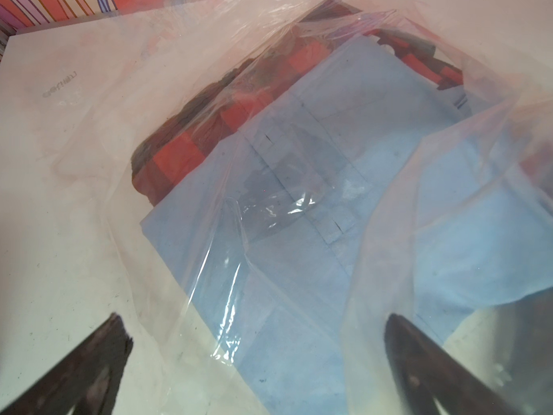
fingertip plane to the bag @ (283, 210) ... 12.3 cm
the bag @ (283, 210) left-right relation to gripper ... Right
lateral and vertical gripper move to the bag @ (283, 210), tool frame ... Right 2.5 cm; down 3.2 cm
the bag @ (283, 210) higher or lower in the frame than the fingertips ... Higher
